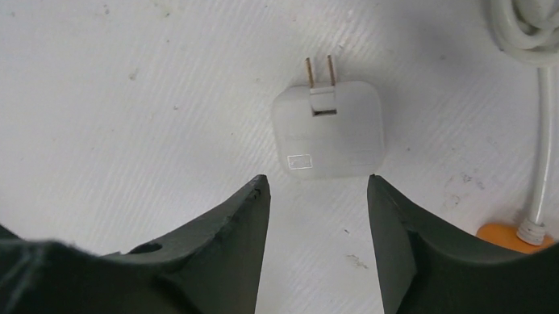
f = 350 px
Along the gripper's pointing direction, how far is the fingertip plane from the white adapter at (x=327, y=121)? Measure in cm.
5.6
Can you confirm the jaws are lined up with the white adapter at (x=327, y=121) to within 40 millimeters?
yes
